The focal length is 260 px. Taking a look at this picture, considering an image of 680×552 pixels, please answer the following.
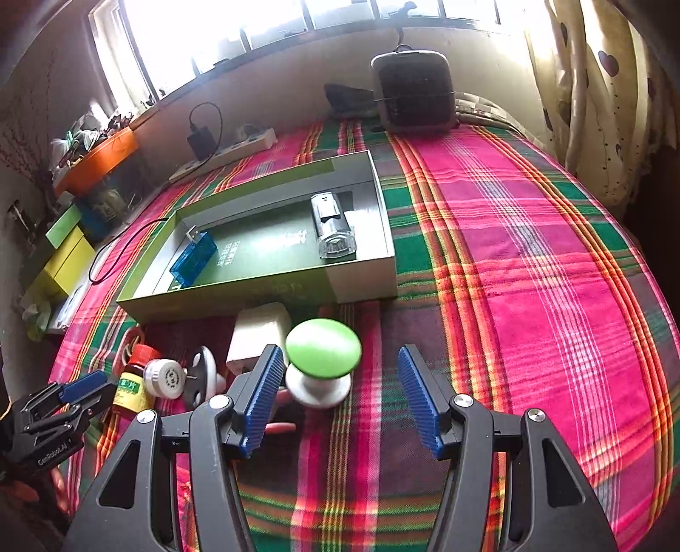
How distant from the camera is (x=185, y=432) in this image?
62 mm

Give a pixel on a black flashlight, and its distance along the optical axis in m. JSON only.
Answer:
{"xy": [334, 226], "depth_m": 0.182}

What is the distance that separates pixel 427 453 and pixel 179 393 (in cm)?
15.6

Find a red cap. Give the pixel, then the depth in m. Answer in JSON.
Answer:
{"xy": [145, 354], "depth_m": 0.147}

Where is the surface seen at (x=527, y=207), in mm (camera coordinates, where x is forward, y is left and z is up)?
(185, -172, 71)

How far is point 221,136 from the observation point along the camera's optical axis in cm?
50.6

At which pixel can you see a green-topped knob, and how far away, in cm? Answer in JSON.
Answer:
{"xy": [322, 347], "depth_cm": 11.0}

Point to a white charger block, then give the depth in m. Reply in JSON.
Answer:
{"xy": [259, 335], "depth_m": 0.138}

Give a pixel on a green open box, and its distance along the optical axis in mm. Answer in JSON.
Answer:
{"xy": [254, 297], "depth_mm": 162}

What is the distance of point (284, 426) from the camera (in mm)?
111

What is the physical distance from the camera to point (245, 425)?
0.226 feet

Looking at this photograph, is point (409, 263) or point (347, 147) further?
point (347, 147)

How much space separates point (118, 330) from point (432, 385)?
308mm

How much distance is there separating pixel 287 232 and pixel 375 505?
0.215 meters

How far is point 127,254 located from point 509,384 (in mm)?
507

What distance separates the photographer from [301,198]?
0.261 meters

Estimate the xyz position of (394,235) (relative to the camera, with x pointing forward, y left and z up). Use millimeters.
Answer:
(198, -43, 39)

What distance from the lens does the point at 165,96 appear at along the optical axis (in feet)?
1.371

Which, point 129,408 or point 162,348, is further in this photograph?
point 162,348

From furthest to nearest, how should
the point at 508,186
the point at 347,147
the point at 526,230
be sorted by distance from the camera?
the point at 347,147
the point at 508,186
the point at 526,230

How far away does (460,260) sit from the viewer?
0.543ft

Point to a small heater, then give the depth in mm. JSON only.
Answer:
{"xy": [412, 91], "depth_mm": 280}

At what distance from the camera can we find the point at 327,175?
24.6 centimetres
